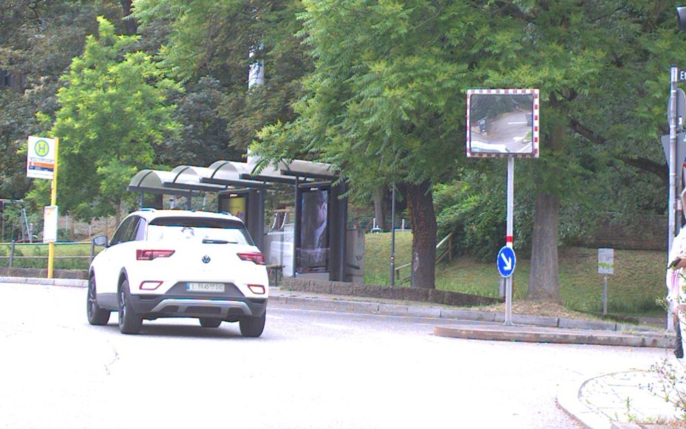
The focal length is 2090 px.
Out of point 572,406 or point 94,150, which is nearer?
point 572,406

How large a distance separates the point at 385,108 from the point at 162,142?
22875 mm

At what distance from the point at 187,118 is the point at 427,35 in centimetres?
2324

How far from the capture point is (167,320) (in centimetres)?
2503

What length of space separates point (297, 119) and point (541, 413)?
27746 millimetres

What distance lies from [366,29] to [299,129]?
7.22m

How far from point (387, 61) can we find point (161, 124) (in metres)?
22.0

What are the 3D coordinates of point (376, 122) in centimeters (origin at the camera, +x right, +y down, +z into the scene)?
(60, -163, 3739)

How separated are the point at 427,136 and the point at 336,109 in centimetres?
306

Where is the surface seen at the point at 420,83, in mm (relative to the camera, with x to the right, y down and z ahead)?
(1249, -2096, 33785)

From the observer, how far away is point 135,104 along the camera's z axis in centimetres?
5583

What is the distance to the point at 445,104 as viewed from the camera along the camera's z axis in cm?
3624

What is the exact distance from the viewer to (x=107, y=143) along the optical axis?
5545 cm

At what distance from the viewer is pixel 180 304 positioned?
24.7 meters

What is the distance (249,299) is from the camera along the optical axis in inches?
981

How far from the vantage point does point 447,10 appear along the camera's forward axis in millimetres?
33775

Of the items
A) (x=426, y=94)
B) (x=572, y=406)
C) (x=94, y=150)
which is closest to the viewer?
(x=572, y=406)

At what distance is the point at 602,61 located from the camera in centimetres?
3336

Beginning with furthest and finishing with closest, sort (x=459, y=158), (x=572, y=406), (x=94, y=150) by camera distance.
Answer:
(x=94, y=150), (x=459, y=158), (x=572, y=406)

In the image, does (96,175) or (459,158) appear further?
(96,175)

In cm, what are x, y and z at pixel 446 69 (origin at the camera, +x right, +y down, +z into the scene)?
(165, -230, 3341)

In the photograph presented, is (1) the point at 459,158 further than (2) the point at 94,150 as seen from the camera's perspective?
No

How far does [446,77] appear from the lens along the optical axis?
33.6 metres
